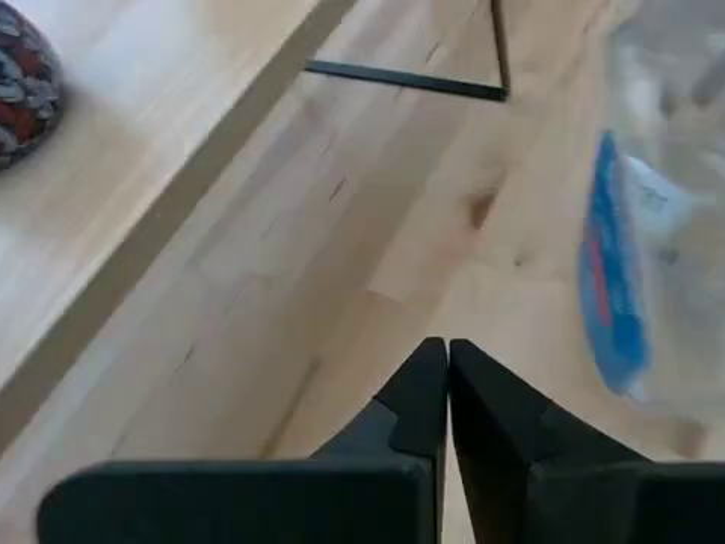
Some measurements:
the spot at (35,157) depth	19.4 centimeters
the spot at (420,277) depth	27.5 centimeters
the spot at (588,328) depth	22.6 centimeters
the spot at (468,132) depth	31.3 centimeters
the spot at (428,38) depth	37.2 centimeters
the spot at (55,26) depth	24.0 centimeters
